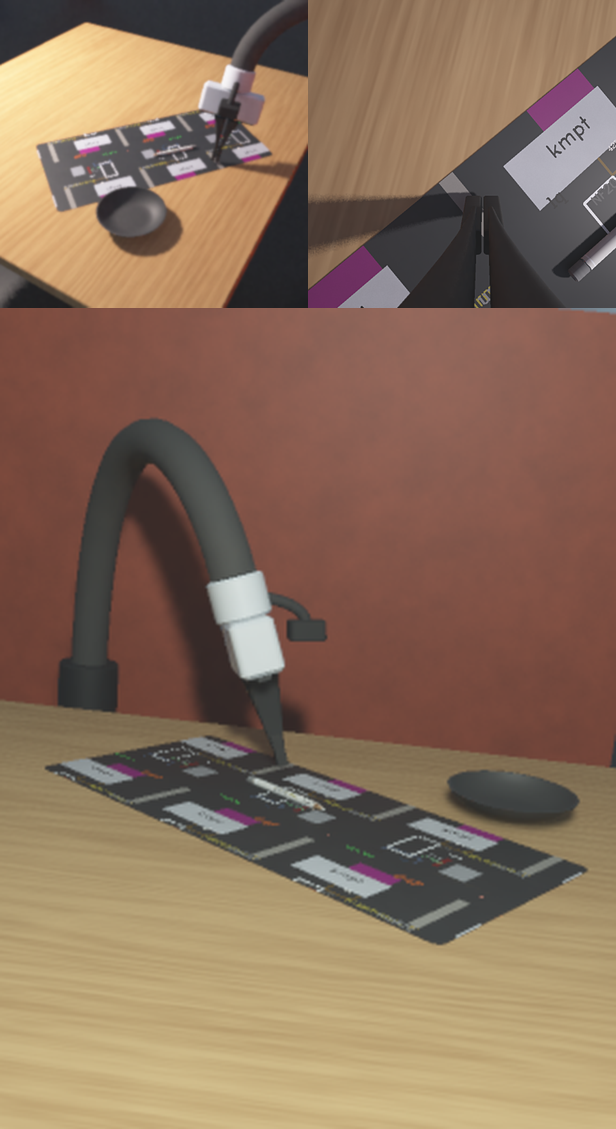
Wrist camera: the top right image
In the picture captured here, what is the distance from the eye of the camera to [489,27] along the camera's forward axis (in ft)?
0.512

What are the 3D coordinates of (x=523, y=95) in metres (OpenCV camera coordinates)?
(0.041, -0.038, 0.153)

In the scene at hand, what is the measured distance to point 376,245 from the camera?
141 millimetres

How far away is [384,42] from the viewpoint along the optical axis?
0.501 feet

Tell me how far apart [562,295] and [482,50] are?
16.2 centimetres

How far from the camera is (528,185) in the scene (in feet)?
0.482

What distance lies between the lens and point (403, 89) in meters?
0.150

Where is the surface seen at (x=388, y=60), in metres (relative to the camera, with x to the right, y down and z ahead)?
(-0.045, -0.059, 0.152)

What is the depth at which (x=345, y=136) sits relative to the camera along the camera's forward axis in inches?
5.78

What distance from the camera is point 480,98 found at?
0.152 m

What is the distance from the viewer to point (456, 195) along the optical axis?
0.475ft

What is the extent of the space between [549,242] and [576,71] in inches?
4.48

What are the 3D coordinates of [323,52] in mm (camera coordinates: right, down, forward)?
(-83, -62, 151)

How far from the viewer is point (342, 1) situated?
15.4cm
